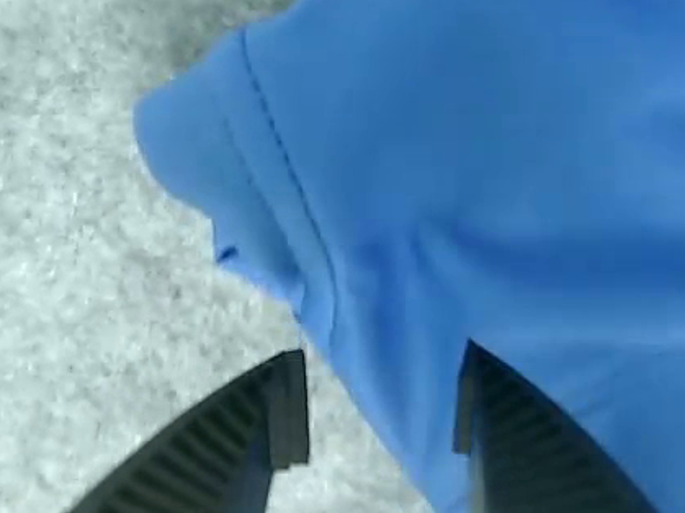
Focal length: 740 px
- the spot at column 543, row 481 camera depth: 96 millimetres
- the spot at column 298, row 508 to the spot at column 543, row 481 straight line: 108 millimetres
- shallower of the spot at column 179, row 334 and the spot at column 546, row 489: the spot at column 546, row 489
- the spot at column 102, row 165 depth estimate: 157 millimetres
